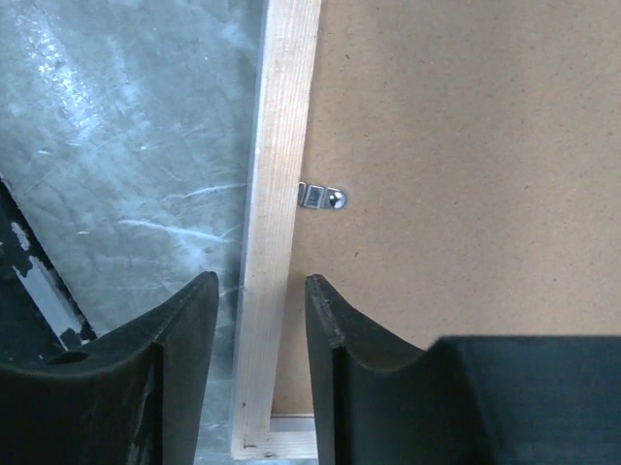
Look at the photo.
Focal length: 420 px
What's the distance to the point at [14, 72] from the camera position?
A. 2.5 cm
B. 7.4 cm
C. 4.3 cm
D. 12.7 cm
D
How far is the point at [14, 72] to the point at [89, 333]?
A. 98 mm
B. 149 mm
A
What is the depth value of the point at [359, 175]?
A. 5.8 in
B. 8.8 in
A
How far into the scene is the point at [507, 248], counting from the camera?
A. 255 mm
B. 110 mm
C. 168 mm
C
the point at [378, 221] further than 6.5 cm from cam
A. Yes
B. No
A
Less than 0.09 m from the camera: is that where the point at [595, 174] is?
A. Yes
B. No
B
